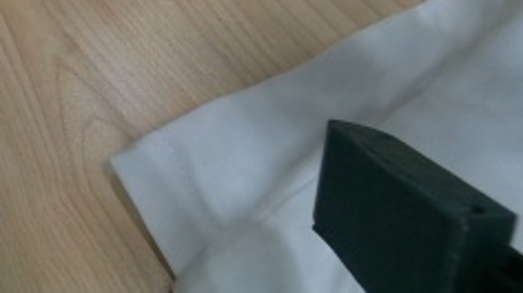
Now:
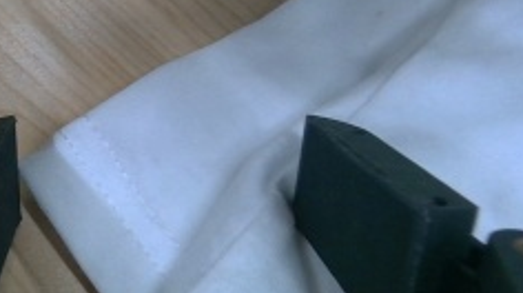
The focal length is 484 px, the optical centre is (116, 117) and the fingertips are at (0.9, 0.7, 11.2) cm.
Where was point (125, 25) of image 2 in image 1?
[193, 65]
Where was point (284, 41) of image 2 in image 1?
[311, 85]
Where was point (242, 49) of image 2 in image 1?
[279, 90]
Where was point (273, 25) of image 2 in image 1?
[304, 73]
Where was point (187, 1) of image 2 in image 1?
[241, 50]
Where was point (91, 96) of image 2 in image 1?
[165, 115]
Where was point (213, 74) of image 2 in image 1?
[256, 106]
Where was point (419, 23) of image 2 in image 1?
[414, 81]
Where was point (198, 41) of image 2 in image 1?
[246, 81]
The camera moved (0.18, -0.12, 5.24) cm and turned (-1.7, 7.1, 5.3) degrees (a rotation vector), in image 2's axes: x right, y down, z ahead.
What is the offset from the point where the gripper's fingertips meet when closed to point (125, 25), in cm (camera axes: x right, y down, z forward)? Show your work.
Match in image 1: (193, 65)
Lens distortion: small
Without the rotation = (193, 65) rotated by (1.7, -7.1, -5.3) degrees = (127, 47)
Shift in y = 47 - 25 = 22 px
Pixels from centre = 47 - 117 = -70 px
Depth = (focal length × move down - pixels from centre × move ahead) / shift = (484 × (-0.12) - (-70) × 5.24) / 22 = (-58.08 - (-366.8)) / 22 = 308.72 / 22 = 14.0 cm
Right of the camera = (x - centre x) × depth / focal length = (125 - 116) × 14.0 / 484 = 0.3 cm
Down from the camera = (y - centre y) × depth / focal length = (25 - 117) × 14.0 / 484 = -2.7 cm
Offset = (right, down, depth) - fingertips = (0.3, -2.7, 14.0) - (0.9, 0.7, 11.2) = (-0.6, -3.4, 2.8) cm
Is that point where the fingertips would close? no
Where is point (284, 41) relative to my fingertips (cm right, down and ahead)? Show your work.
Match in image 1: (311, 85)
Lens distortion: small
Without the rotation = (311, 85) rotated by (1.7, -7.1, -5.3) degrees = (241, 58)
Shift in x = 241 - 284 = -43 px
Pixels from centre = 241 - 116 = 125 px
Depth = (focal length × move right - pixels from centre × move ahead) / shift = (484 × 0.18 - 125 × 5.24) / (-43) = (87.12 - 655) / (-43) = -567.88 / (-43) = 13.2 cm
Right of the camera = (x - centre x) × depth / focal length = (284 - 116) × 13.2 / 484 = 4.6 cm
Down from the camera = (y - centre y) × depth / focal length = (41 - 117) × 13.2 / 484 = -2.1 cm
Offset = (right, down, depth) - fingertips = (4.6, -2.1, 13.2) - (0.9, 0.7, 11.2) = (3.7, -2.8, 2.0) cm
Is that point where the fingertips would close? no
